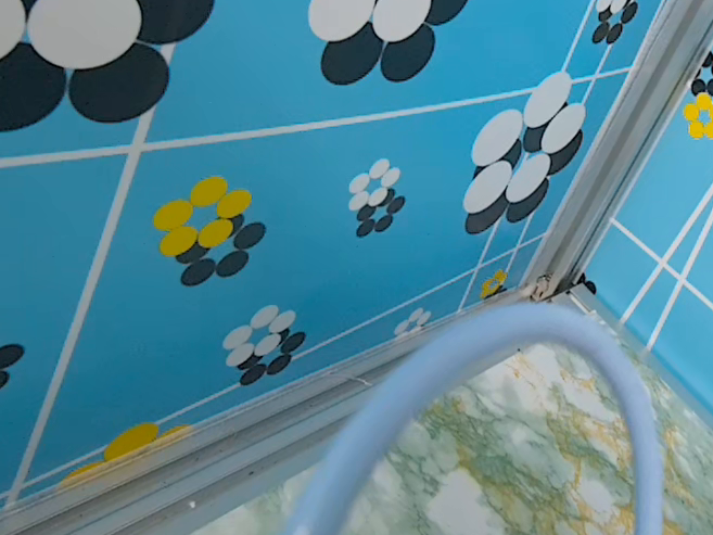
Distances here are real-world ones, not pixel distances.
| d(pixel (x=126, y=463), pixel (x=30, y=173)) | 21 cm |
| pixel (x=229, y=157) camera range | 39 cm |
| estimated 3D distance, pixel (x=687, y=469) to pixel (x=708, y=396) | 10 cm |
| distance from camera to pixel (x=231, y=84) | 36 cm |
